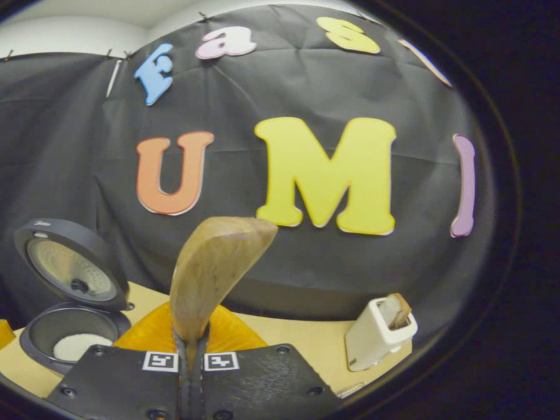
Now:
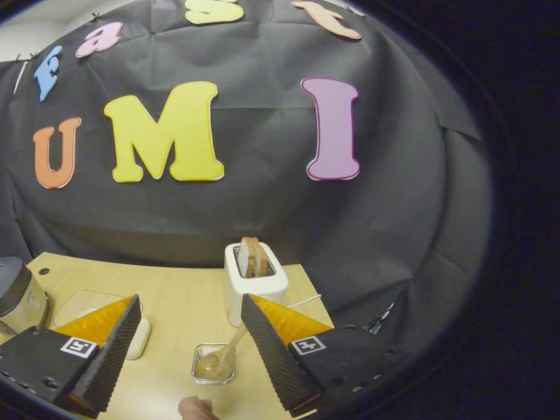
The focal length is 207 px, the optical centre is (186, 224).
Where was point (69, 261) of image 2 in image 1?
[157, 296]
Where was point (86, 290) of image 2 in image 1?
hidden
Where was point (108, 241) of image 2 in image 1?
hidden
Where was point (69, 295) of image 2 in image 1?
hidden
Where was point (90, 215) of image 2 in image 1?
hidden
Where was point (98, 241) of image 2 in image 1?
hidden
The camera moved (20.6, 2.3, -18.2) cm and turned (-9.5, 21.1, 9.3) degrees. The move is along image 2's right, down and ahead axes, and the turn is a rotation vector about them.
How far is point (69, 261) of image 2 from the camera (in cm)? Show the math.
In image 1: (157, 296)
Lens distortion: too large to triangulate
Depth by eye ≈ 85.9 cm
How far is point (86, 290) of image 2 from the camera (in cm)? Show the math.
In image 1: hidden, so can't triangulate
Depth by eye ≈ 65.5 cm
